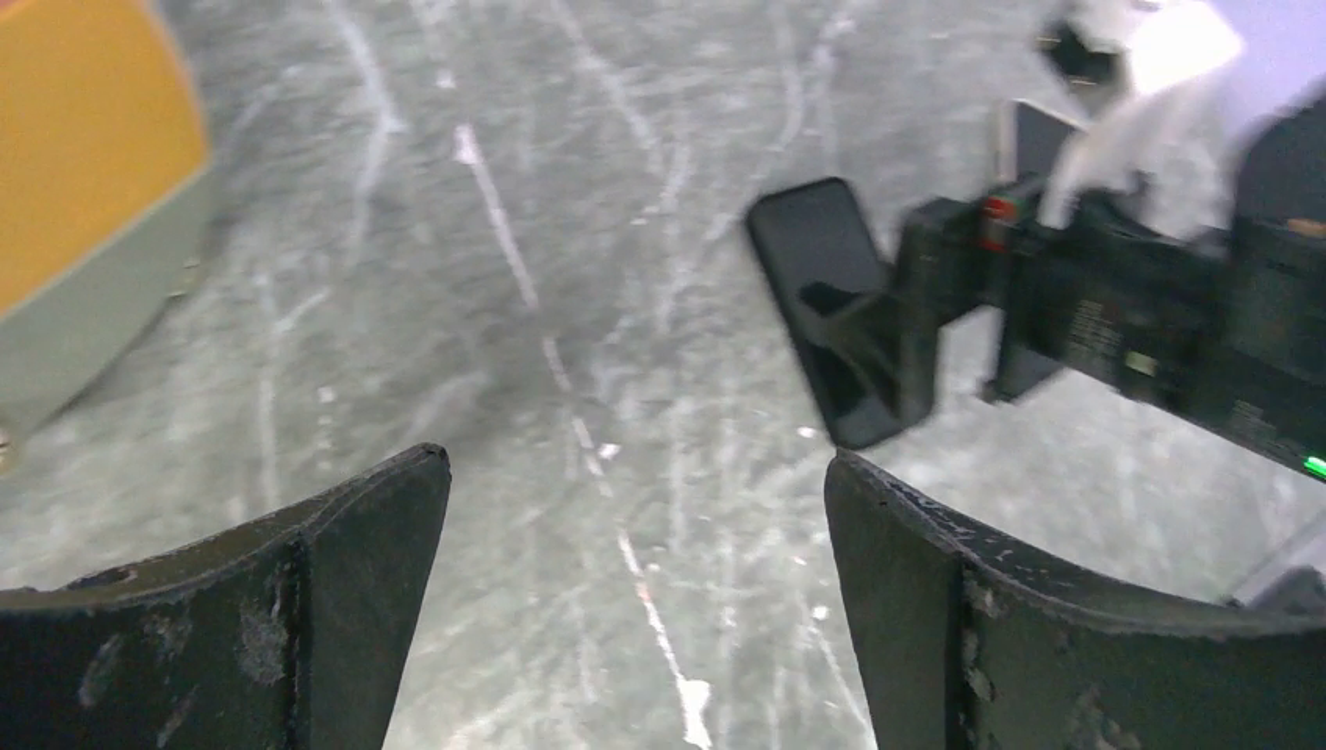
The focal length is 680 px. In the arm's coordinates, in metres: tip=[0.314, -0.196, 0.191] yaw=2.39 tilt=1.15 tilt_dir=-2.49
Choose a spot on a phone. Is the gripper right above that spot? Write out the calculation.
Phone: pixel (807, 230)
Where the gripper would land: (515, 500)
Gap right in the picture ≈ 0.152 m
Gap up in the picture ≈ 0.154 m
Picture right, in the arm's axes = (cos(yaw), sin(yaw)) = (cos(2.39), sin(2.39)) = (-0.731, 0.683)
Picture up, in the arm's axes = (-sin(yaw), cos(yaw)) = (-0.683, -0.731)
Move = gap right · picture right + gap up · picture up = 0.152 · (-0.731, 0.683) + 0.154 · (-0.683, -0.731) = (-0.216, -0.009) m
Goal = tip + move = (0.314, -0.196) + (-0.216, -0.009) = (0.098, -0.205) m
Length of the move = √((-0.216)² + (-0.009)²) = 0.216 m
Lined up (within 0.02 m)? 0.216 ≥ 0.02, so no
